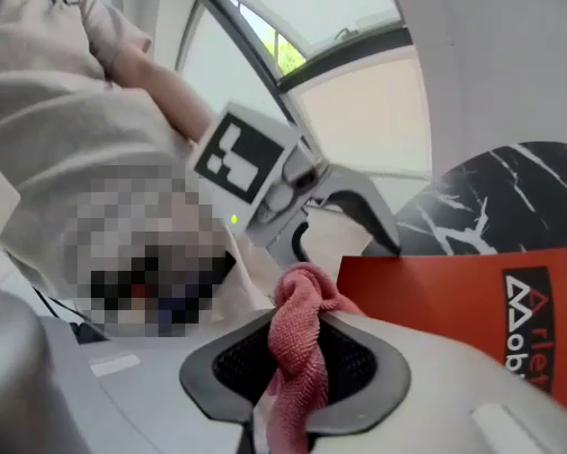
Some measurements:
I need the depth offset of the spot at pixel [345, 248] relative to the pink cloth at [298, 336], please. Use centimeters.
103.3
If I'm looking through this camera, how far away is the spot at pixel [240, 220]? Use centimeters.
12.7
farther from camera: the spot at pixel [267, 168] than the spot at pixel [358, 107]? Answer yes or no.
No
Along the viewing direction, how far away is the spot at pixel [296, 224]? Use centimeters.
15.3
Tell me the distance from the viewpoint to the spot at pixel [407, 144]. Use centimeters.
77.5
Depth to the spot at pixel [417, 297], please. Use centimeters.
11.7
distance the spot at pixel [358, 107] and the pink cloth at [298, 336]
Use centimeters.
111.1
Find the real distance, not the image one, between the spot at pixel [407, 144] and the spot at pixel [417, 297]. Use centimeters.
103.1
